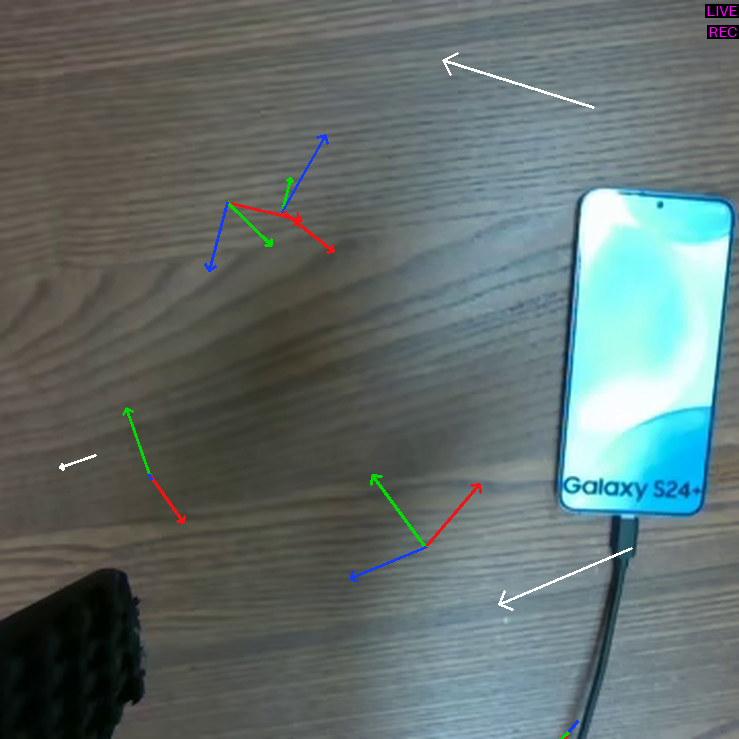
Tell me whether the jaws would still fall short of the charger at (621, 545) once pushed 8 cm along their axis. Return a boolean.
True

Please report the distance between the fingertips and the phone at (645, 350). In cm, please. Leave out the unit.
25

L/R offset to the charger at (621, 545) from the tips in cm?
8 right

